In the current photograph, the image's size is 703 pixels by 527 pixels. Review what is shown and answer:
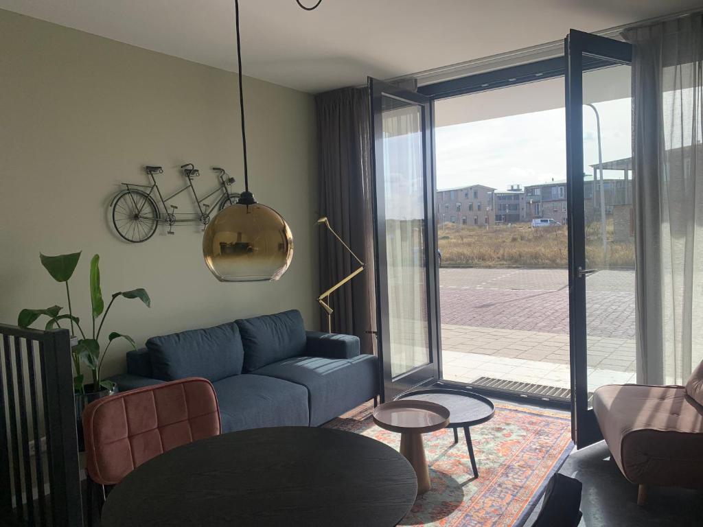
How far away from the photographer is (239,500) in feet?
4.53

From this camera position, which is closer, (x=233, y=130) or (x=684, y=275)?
(x=684, y=275)

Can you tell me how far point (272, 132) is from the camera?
4430mm

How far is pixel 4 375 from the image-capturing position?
2928 mm

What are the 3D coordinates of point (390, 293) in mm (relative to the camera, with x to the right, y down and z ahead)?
(306, 236, 4133)

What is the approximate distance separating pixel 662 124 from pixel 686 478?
6.79ft

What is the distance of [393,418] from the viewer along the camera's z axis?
2.91 meters

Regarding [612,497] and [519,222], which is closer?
[612,497]

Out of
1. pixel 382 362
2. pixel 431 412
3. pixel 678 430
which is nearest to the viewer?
pixel 678 430

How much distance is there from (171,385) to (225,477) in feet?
2.43

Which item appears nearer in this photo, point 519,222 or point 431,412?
point 431,412

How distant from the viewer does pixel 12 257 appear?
2828mm

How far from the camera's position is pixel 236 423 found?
113 inches

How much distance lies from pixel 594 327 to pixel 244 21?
9.30 feet

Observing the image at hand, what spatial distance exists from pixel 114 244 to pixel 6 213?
638 millimetres

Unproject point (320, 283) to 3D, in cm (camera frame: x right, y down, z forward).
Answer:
(-29, 18, 491)

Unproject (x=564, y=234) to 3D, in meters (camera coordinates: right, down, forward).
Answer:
(3.72, -0.51, 9.14)

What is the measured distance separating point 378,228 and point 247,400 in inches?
62.4

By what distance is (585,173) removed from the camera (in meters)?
3.21

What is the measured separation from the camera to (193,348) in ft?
11.1

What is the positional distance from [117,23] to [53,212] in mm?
1160

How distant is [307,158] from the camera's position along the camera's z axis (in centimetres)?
480

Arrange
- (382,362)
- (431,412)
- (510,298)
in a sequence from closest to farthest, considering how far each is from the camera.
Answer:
1. (431,412)
2. (382,362)
3. (510,298)
